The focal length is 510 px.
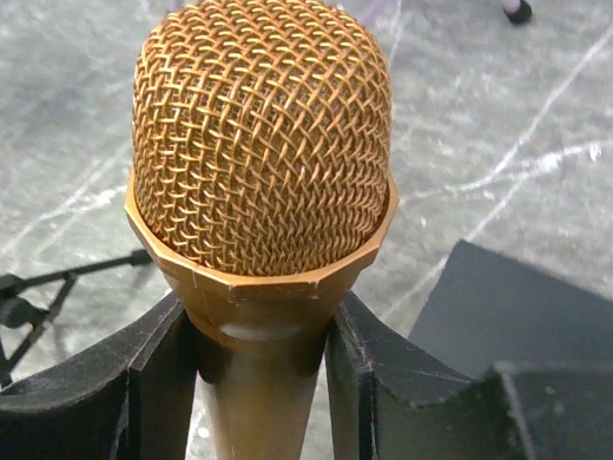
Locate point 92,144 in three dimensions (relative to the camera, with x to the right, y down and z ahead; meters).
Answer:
(-0.214, -0.085, 0.502)

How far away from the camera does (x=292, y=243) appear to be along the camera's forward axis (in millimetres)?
81

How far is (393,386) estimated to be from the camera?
7.4 centimetres

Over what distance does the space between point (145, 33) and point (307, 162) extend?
0.556 metres

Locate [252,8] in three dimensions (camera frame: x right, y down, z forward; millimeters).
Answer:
(-9, -36, 82)

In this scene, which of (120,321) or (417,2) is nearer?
(120,321)

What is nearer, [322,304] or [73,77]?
[322,304]

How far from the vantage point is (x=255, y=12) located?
8.1cm

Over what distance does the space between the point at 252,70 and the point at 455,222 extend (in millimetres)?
348

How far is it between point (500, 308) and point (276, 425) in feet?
0.765

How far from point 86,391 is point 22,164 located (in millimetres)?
518

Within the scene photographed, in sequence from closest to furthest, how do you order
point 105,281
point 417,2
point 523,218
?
point 523,218 → point 105,281 → point 417,2

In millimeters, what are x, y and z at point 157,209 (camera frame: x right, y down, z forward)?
(-24, -3, 82)

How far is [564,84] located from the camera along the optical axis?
43.4 centimetres

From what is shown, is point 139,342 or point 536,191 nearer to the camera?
point 139,342

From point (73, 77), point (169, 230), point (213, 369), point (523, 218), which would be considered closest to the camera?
point (169, 230)

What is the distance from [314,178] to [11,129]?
0.566 metres

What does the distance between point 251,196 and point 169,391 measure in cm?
4.8

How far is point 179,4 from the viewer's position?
22.37 inches

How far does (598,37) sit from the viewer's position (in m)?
0.448

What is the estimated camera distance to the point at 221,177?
0.250 ft

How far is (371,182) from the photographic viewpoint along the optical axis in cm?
8.4

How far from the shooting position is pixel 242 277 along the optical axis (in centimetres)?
8.2
